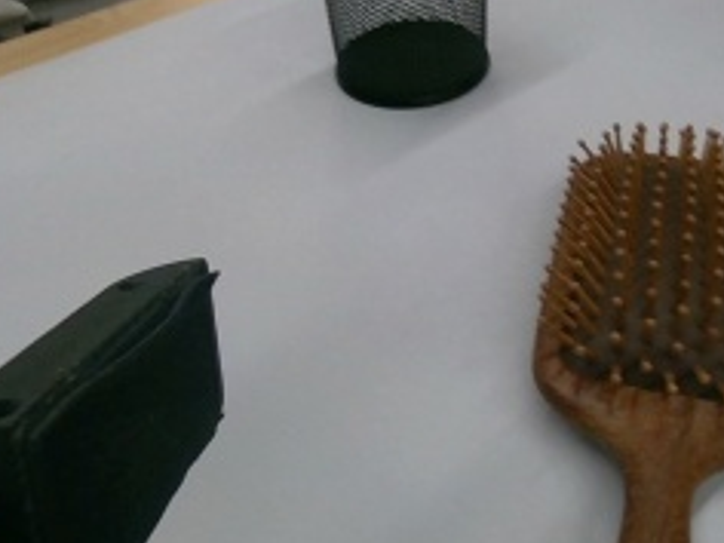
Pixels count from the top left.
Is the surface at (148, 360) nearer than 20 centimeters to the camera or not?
Yes
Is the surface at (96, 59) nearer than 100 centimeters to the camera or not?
Yes
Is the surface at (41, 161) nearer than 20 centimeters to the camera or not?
No
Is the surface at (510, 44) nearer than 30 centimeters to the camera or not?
No
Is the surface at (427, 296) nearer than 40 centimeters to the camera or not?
Yes
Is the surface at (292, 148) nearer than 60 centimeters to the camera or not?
Yes
